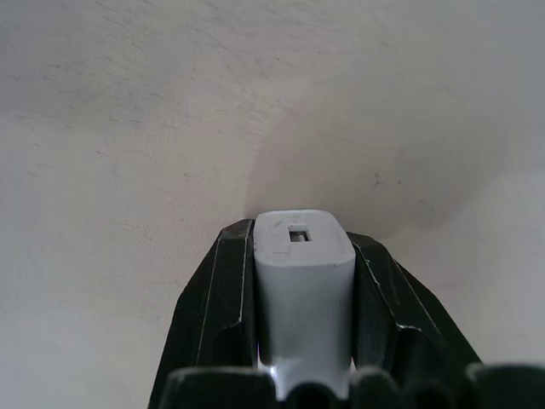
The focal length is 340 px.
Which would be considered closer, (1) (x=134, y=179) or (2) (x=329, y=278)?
(2) (x=329, y=278)

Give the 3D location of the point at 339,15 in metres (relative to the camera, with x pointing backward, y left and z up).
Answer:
(-0.082, -0.017, 0.046)

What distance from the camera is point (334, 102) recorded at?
8.9 cm

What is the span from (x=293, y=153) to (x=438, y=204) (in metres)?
0.05

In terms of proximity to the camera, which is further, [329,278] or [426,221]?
[426,221]

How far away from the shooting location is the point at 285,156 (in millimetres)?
95

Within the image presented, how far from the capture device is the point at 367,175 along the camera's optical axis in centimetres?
9.7

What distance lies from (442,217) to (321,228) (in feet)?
0.14

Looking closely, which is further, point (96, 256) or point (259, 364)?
point (96, 256)

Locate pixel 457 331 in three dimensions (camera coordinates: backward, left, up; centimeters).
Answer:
(-6.2, -3.5, -2.4)

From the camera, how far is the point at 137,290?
0.371ft

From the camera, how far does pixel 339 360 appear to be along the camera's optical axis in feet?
0.26

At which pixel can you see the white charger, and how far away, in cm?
(304, 281), 7.1 cm

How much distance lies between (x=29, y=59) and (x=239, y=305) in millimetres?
83

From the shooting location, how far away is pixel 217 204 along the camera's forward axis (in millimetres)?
100

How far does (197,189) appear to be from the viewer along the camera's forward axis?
0.10 meters

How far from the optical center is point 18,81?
8.8 cm
